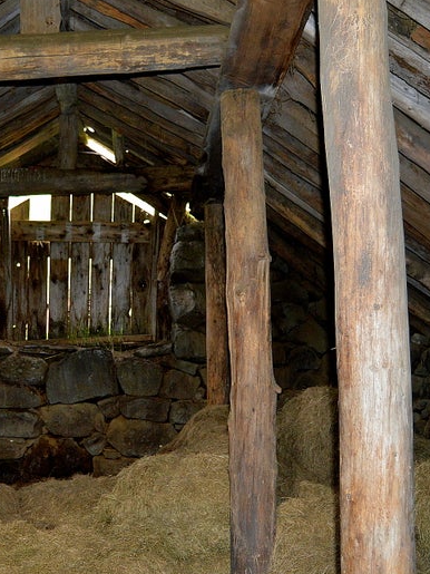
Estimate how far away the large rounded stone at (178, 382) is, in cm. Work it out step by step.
Opposite edges: (160, 388), (201, 388)
Real span ≈ 39.1 cm
Span in the image = 201 − 160 = 41 px
Focal length ≈ 830 px
Distance = focal length × real span / span in the image = 830 × 39.1 / 41 = 791.5 cm
